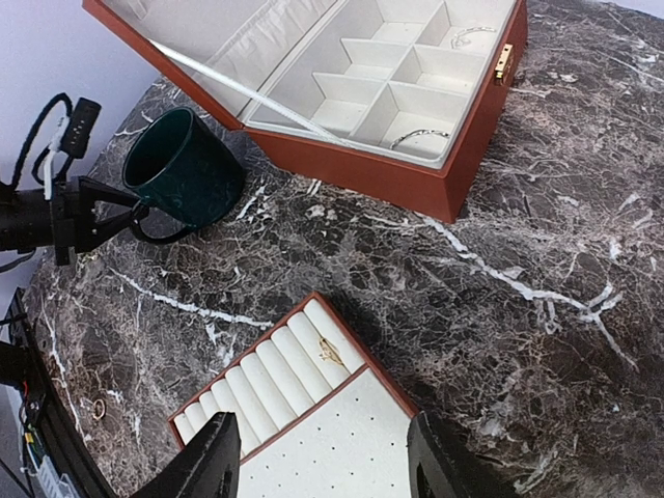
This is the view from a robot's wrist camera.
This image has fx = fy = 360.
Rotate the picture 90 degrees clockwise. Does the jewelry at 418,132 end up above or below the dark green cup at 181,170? below
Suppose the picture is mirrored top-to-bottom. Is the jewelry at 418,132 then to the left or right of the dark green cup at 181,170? right
